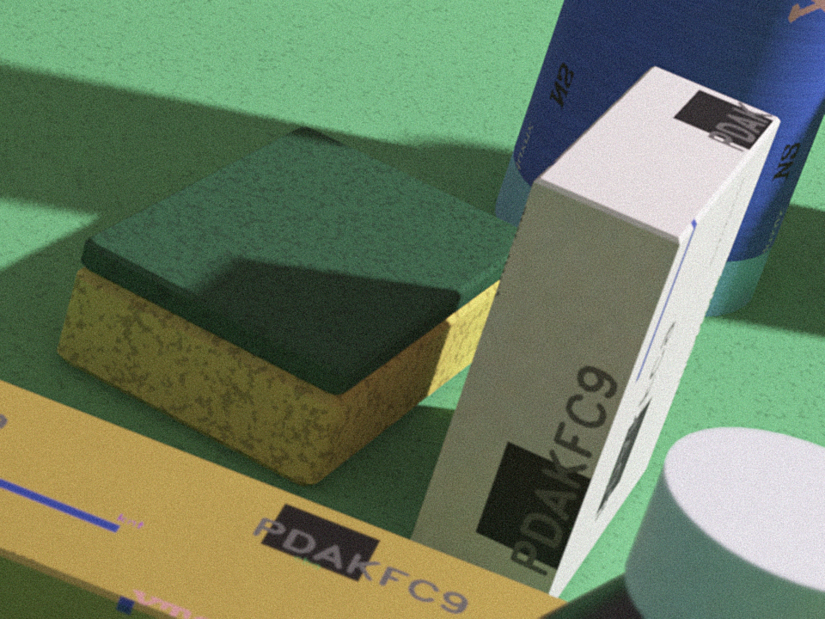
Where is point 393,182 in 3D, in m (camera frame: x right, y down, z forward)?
(-0.004, -0.027, 0.568)

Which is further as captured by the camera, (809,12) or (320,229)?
(809,12)

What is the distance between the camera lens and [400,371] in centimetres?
51.8

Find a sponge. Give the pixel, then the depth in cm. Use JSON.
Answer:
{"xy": [288, 301], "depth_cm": 50.6}

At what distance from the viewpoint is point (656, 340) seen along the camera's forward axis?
0.469m

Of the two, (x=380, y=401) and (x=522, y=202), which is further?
(x=522, y=202)

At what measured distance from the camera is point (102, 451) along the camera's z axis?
42.0 centimetres

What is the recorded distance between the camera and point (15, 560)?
38.8 cm

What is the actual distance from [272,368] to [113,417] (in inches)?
1.31

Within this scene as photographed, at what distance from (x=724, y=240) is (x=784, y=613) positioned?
0.822 ft

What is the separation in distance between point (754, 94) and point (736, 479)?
12.92 inches

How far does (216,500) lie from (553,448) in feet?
0.245

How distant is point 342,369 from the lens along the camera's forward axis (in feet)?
1.606

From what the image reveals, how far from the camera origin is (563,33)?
61.0 cm

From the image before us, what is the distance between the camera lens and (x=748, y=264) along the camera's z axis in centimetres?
62.0

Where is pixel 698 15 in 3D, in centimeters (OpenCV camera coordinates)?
(6.3, -6.4, 58.2)

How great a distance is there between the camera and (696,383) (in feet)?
1.931

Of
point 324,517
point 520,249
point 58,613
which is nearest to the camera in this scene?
point 58,613
